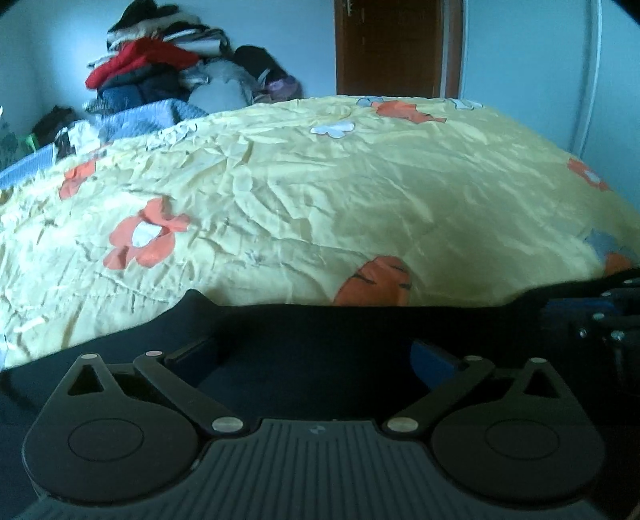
Q1. What is the true 3D distance from the yellow floral bedspread near <320, 200> to the surface at <131, 214>? If it isn't there, say "missing".
A1. 19.4cm.

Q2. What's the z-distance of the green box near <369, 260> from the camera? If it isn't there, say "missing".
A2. missing

Q3. I need the actual distance from the surface at <565, 304> to the surface at <327, 115>, not the on-screen one.
A3. 41.2cm.

Q4. Please tell me the depth of the surface at <211, 106> as seen from the camera.
A4. 146.5cm.

